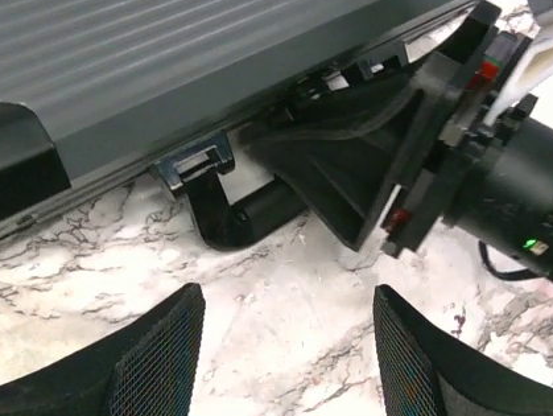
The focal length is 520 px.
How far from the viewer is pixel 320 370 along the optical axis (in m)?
0.300

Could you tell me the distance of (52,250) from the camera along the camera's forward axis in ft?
0.830

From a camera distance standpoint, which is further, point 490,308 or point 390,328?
point 490,308

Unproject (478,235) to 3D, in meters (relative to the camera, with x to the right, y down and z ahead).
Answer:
(0.087, 0.012, 0.218)

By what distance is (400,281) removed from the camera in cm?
33.0

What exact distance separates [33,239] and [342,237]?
147mm

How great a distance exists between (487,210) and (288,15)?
109mm

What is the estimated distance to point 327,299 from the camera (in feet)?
1.009

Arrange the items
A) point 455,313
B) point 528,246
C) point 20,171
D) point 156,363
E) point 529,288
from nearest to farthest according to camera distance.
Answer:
point 156,363 < point 20,171 < point 528,246 < point 455,313 < point 529,288

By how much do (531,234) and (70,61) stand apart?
0.584 feet

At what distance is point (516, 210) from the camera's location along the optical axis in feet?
0.652

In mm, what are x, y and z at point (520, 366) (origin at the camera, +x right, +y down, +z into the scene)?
(180, 116, 363)

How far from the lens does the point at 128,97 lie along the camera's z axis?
170mm

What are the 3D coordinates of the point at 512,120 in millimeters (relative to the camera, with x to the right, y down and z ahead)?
(93, -34, 198)

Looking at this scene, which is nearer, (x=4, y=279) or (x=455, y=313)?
(x=4, y=279)

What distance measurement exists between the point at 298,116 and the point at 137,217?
0.319ft

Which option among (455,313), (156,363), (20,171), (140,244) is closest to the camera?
(156,363)

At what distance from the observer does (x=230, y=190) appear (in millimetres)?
288

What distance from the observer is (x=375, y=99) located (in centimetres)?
24.0

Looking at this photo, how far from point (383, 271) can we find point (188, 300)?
0.212m

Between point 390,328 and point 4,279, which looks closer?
point 390,328

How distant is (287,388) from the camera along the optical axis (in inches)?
11.44

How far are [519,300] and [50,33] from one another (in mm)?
345
